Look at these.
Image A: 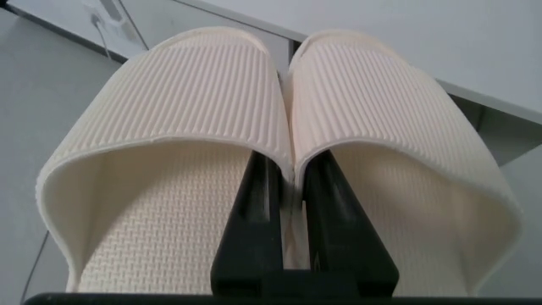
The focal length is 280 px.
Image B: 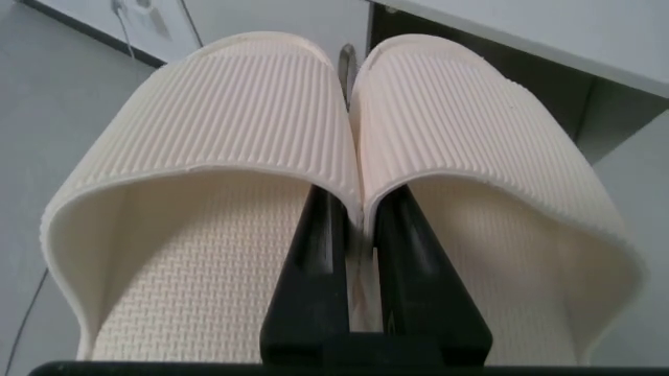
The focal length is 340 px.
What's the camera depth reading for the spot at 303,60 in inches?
7.3 inches

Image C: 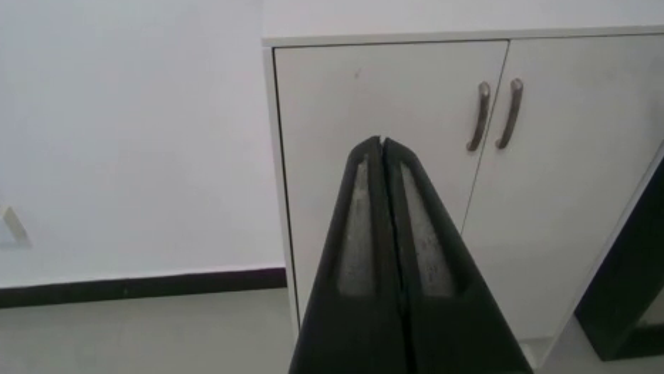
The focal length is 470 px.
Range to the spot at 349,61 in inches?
17.9 inches

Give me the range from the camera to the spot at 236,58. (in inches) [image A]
7.3 inches

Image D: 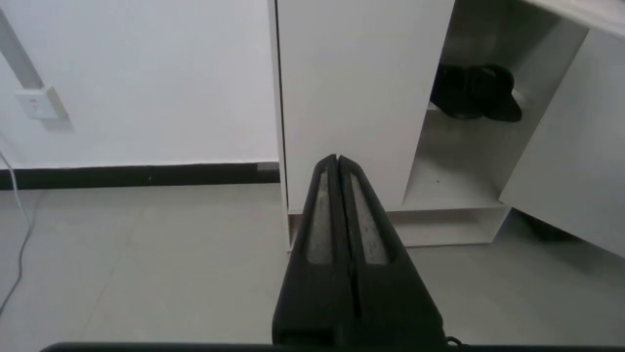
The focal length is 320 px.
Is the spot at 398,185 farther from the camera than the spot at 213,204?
no

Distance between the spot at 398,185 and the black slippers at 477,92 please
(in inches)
9.2 inches

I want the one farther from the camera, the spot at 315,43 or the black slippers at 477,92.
the black slippers at 477,92

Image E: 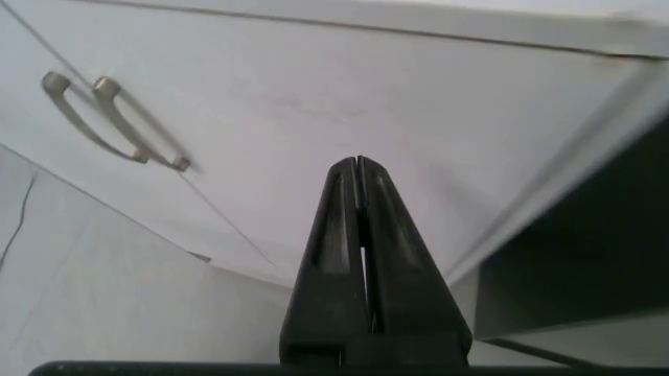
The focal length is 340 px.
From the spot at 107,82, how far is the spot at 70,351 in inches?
39.9 inches

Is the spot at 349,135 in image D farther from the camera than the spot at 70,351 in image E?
no

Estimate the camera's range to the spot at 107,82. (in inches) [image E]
10.1 inches

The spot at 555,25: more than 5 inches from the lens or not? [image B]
yes

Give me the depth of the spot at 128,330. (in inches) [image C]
41.6 inches

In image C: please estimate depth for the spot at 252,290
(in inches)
44.3 inches

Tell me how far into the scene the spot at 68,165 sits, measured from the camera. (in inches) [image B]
47.6 inches

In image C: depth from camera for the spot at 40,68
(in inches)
28.7 inches

